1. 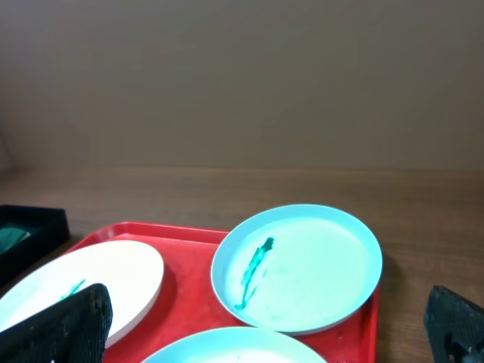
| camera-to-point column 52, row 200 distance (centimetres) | 69.2 |
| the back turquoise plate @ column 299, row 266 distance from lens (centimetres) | 36.3 |
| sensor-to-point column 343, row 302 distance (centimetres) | 31.1 |
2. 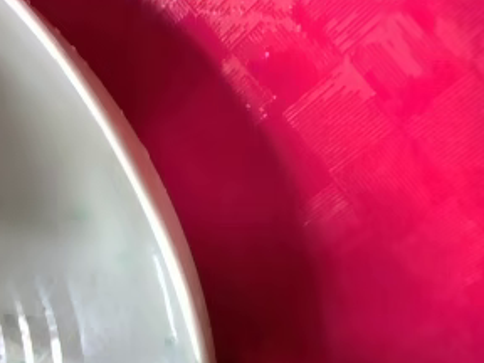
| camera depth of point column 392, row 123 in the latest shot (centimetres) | 8.3 |
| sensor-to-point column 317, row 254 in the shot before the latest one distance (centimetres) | 37.3 |
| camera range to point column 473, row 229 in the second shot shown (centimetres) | 8.2 |
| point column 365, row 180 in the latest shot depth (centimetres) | 8.6 |
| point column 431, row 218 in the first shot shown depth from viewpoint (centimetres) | 42.3 |
